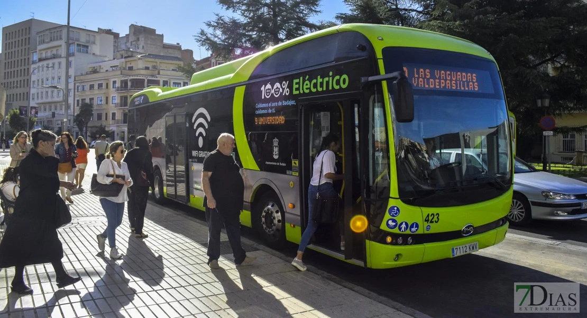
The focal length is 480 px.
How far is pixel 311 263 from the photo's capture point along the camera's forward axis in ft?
22.7

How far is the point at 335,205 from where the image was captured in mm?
6078

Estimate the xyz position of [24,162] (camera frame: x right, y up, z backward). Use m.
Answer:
(-2.90, -0.04, -5.13)

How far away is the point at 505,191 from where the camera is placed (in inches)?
245

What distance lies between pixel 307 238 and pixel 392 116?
6.63 feet

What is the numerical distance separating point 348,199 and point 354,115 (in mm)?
1024

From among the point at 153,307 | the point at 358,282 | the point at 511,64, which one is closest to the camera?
the point at 153,307

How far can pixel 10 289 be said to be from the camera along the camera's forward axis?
207 inches

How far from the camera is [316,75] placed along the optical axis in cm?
647

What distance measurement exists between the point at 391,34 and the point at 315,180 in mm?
2032

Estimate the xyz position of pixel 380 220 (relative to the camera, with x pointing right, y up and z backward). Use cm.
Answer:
(98, -69, -538)

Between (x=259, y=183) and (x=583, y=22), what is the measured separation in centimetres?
1898

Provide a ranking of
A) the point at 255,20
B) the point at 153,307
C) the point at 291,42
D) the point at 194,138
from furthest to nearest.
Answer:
the point at 255,20 > the point at 194,138 > the point at 291,42 > the point at 153,307

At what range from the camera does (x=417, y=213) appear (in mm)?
5359

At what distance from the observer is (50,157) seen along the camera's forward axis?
523 centimetres

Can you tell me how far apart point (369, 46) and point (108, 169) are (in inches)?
158

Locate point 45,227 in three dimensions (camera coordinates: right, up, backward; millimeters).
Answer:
(-2706, -742, -5211)

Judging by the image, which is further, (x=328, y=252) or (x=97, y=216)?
(x=97, y=216)

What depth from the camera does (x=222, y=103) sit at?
8.98 metres

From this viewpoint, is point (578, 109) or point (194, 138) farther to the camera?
point (578, 109)

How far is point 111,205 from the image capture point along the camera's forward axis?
22.5ft

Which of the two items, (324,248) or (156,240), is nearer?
(324,248)

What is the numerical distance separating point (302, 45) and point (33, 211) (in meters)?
4.12
